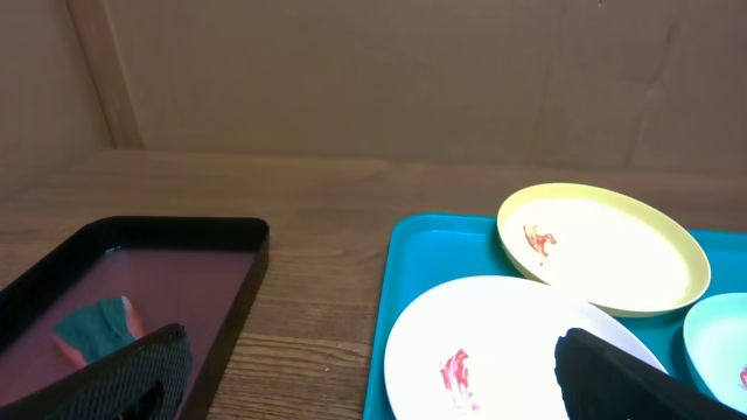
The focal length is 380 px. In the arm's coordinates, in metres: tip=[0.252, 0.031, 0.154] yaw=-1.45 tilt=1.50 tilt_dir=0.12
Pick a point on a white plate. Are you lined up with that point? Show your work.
White plate: at (496, 316)
Going straight down, the gripper lands: below the image
Offset right in the image ~ 0.104 m
Offset up in the image ~ 0.163 m
Image right, in the arm's axes = (cos(yaw), sin(yaw)) = (cos(-1.45), sin(-1.45)) = (0.121, -0.993)
Image up, in the arm's axes = (-sin(yaw), cos(yaw)) = (0.993, 0.121)
Move = offset right * image right + offset up * image up = 0.104 * (0.121, -0.993) + 0.163 * (0.993, 0.121) = (0.174, -0.084) m
New position = tip + move = (0.252, 0.031) + (0.174, -0.084) = (0.426, -0.053) m
Length of the move = sqrt(0.174**2 + (-0.084)**2) = 0.193 m
Lined up (within 0.02 m)? 0.193 >= 0.02, so no
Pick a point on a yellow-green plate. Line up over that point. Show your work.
Yellow-green plate: at (592, 243)
Going straight down, the gripper lands: below the image
Offset right in the image ~ 0.231 m
Offset up in the image ~ 0.260 m
Image right, in the arm's axes = (cos(yaw), sin(yaw)) = (cos(-1.45), sin(-1.45)) = (0.121, -0.993)
Image up, in the arm's axes = (-sin(yaw), cos(yaw)) = (0.993, 0.121)
Move = offset right * image right + offset up * image up = 0.231 * (0.121, -0.993) + 0.260 * (0.993, 0.121) = (0.286, -0.198) m
New position = tip + move = (0.252, 0.031) + (0.286, -0.198) = (0.538, -0.167) m
Length of the move = sqrt(0.286**2 + (-0.198)**2) = 0.348 m
Lined up before moving (within 0.02 m)? 0.348 >= 0.02, so no
